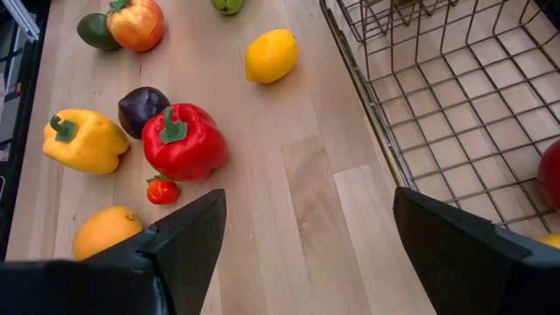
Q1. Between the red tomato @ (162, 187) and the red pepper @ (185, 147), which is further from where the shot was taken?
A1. The red tomato sits farther back.

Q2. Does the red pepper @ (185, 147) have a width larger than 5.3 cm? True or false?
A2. true

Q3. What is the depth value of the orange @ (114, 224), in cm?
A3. 30 cm.

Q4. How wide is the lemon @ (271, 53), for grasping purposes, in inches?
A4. It measures about 2 in.

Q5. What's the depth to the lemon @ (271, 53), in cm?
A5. The depth is 31 cm.

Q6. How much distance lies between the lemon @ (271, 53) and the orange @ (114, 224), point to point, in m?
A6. I get 0.25 m.

